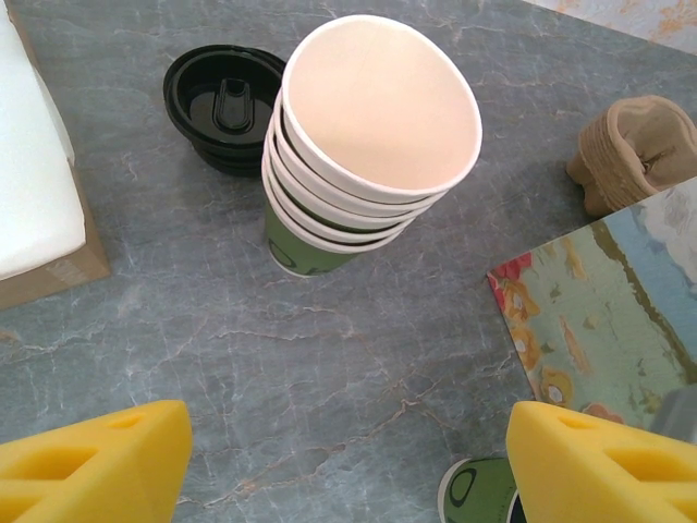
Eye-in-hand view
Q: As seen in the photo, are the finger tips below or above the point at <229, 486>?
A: Above.
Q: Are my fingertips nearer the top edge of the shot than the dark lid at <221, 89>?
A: No.
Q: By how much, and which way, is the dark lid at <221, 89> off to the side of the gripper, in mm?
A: Left 90 millimetres.
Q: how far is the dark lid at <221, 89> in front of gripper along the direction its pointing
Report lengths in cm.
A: Approximately 25.1 centimetres.
